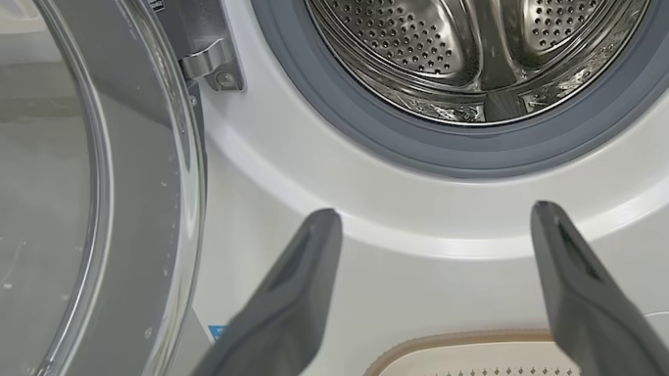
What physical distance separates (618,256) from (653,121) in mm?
132

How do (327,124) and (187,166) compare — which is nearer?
(187,166)

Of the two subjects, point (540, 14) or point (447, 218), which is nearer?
point (447, 218)

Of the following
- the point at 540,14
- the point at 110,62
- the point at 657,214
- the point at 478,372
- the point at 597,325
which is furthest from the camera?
the point at 540,14

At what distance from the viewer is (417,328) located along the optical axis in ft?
1.64

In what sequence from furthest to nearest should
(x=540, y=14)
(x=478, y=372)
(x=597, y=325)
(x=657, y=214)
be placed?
(x=540, y=14)
(x=478, y=372)
(x=657, y=214)
(x=597, y=325)

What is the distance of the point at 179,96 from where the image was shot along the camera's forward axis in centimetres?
21.3

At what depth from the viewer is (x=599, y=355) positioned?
0.07m

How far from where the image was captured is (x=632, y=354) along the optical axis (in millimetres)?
66

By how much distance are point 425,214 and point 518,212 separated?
0.273ft

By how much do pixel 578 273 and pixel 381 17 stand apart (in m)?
0.60

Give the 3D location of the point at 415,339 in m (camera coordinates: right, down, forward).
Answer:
(0.077, 0.144, 0.471)

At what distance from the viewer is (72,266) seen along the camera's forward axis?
277 millimetres

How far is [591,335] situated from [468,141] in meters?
0.34

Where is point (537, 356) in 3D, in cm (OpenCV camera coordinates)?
(19.6, 16.7, 46.1)

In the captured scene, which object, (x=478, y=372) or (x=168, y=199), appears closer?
(x=168, y=199)

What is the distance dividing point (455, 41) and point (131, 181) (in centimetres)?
50.7

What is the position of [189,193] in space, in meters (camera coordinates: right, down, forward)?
(-0.061, 0.002, 0.232)

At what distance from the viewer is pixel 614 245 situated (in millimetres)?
396

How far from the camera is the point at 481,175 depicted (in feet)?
1.31

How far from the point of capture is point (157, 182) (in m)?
0.24

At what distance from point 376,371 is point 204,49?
307mm

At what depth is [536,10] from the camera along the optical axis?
0.60m
